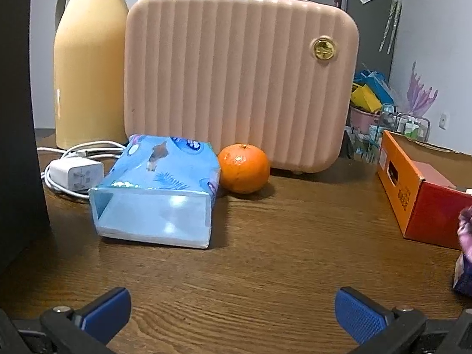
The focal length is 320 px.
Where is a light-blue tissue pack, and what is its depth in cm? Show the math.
Location: (158, 194)
Opposite edges: (100, 182), (215, 196)
Size in the image = √((215 - 100)² + (196 - 182)²) = 116 px
Real size ≈ 9.6 cm
Depth = focal length · real size / size in the image = 320 · 9.6 / 116 = 26.5 cm
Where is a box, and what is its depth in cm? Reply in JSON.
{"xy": [427, 206], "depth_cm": 29.2}
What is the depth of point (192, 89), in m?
0.387
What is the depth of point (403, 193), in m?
0.342
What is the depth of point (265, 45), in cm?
35.1
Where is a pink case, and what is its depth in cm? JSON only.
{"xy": [222, 68], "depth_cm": 37.0}
